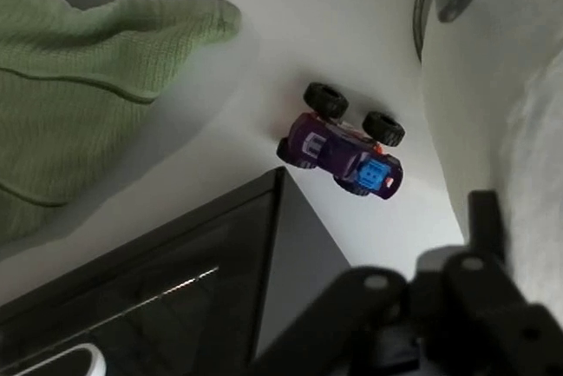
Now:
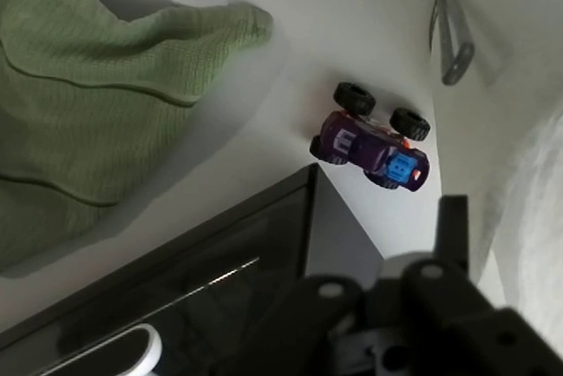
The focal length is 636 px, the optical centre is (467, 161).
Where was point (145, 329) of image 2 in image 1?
[87, 349]
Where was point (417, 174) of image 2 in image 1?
[390, 182]
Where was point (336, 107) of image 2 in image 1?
[306, 108]
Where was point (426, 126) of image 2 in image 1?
[401, 130]
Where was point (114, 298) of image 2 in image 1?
[59, 305]
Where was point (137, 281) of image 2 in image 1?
[86, 287]
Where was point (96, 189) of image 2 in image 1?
[43, 188]
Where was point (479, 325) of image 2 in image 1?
on the gripper
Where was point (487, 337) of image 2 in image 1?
on the gripper
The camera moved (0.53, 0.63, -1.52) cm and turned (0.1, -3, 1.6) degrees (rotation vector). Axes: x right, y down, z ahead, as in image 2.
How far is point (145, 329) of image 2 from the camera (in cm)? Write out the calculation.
Same point in image 1: (87, 349)
Lens distortion: small
With the camera's turn undone = (87, 349) rotated by (-0.1, 3, -1.6) degrees = (136, 355)
Shift in y = 355 - 329 = 26 px
Pixels from centre = 355 - 161 = 194 px
Depth = (focal length * move down - pixels from centre * move ahead) / shift = (636 * 0.63 - 194 * (-1.52)) / 26 = (400.68 - (-294.88)) / 26 = 695.56 / 26 = 26.8 cm
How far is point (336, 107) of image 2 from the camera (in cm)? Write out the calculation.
Same point in image 1: (306, 108)
Lens distortion: small
With the camera's turn undone = (306, 108) rotated by (-0.1, 3, -1.6) degrees = (340, 114)
Shift in y = 114 - 107 = 7 px, too small to triangulate
Depth by eye ~ 43.8 cm
